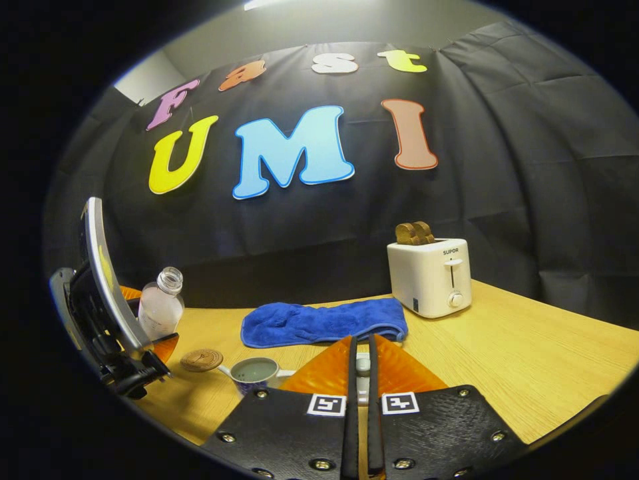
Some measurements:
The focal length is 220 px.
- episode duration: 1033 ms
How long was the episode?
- 1033 ms
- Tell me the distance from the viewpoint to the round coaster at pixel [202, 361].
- It's 27.7 cm away.
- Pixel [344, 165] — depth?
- Estimated at 58.1 cm.
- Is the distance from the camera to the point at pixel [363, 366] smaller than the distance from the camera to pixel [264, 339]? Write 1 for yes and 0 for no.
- 1
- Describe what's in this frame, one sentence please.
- A fisheye view over a black gripper shows a wooden table with a white toaster holding bread, a folded blue cloth, a cup and a clear bottle, in front of a black backdrop with colourful letters.
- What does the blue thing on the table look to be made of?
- Soft fabric, like towelling
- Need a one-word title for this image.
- Tabletop
